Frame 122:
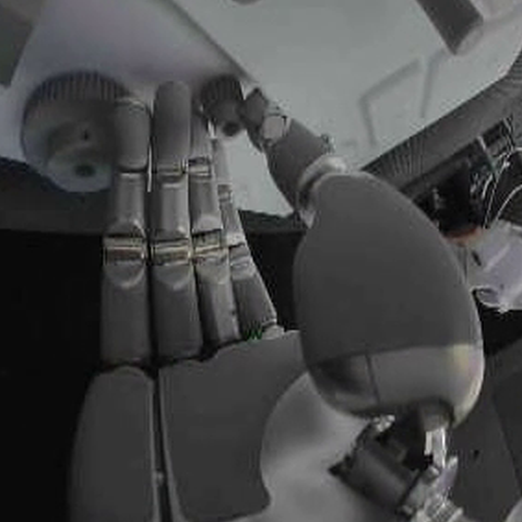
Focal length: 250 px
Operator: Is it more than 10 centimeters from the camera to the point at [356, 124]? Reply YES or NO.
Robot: YES
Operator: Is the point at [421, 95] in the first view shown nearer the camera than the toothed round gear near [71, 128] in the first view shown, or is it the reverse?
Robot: The toothed round gear near [71, 128] in the first view shown
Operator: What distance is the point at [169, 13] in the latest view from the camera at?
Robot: 6.7 centimeters
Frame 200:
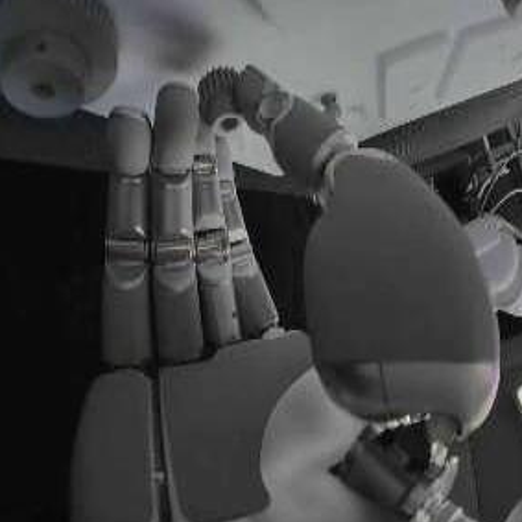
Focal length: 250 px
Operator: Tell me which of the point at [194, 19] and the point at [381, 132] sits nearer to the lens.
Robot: The point at [194, 19]
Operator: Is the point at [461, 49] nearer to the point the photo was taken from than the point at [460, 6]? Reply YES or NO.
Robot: NO
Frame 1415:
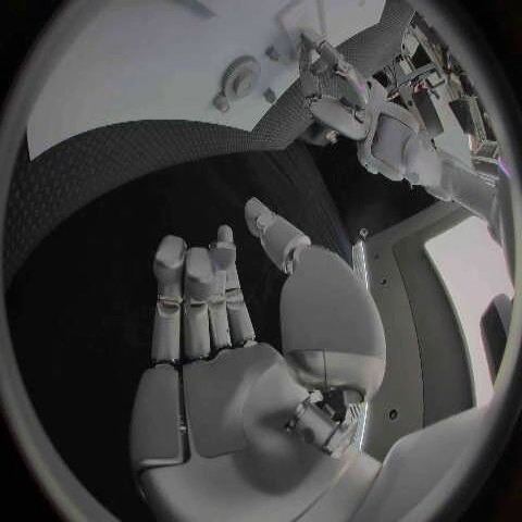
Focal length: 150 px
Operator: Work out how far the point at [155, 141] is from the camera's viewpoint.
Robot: 15.1 centimeters
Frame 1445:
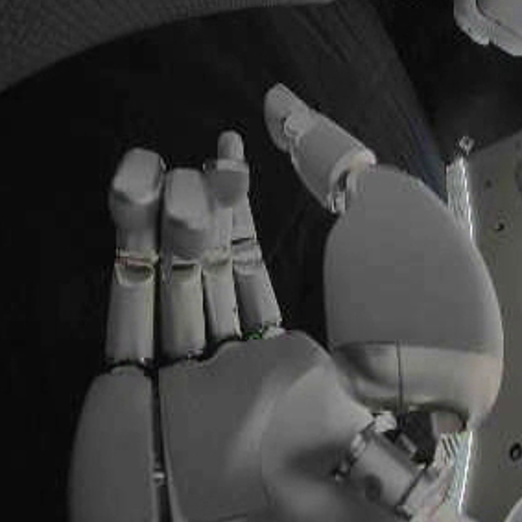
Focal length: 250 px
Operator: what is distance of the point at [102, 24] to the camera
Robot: 15.5 centimeters
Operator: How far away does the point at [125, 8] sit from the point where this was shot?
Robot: 15.8 centimeters
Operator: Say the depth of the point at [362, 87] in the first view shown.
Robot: 14.3 centimeters
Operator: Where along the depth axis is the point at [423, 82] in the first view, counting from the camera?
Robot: 15.2 centimeters
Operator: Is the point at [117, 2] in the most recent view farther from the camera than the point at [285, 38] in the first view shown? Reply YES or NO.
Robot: YES
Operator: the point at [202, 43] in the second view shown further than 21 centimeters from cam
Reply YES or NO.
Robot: NO
